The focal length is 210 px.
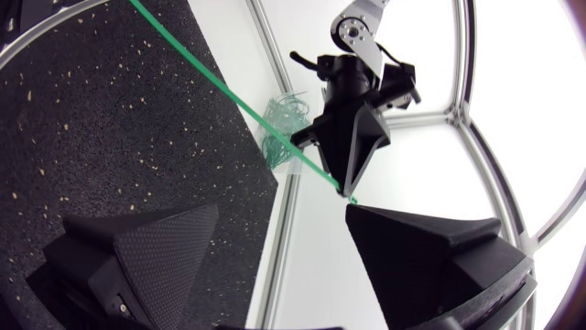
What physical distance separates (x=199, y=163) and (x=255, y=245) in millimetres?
255

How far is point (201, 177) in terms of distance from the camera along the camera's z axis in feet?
1.072

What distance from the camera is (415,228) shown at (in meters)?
0.049

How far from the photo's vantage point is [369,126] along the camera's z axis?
0.185m

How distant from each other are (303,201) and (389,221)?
2.223ft

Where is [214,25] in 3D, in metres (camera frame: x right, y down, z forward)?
(-0.162, -0.301, 0.398)

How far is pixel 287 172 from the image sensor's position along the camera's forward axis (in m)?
0.600

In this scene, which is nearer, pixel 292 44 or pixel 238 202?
pixel 238 202

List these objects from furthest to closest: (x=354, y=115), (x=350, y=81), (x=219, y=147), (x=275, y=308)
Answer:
1. (x=275, y=308)
2. (x=219, y=147)
3. (x=350, y=81)
4. (x=354, y=115)

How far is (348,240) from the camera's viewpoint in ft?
1.859

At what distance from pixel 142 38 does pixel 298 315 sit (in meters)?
0.689

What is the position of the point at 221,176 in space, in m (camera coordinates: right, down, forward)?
(-0.119, 0.041, 0.378)

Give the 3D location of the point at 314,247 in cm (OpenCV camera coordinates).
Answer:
(9.2, 28.5, 58.7)

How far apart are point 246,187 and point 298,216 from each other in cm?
29.4

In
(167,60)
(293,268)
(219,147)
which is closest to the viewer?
(167,60)

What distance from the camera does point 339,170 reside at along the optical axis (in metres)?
0.168

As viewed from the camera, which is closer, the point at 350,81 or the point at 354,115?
the point at 354,115

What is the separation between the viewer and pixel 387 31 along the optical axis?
57.8cm

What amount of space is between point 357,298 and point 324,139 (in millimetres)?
483

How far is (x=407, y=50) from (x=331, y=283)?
82.1cm

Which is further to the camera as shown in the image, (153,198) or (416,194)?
(416,194)

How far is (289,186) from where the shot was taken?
28.82 inches

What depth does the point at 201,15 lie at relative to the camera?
0.350m
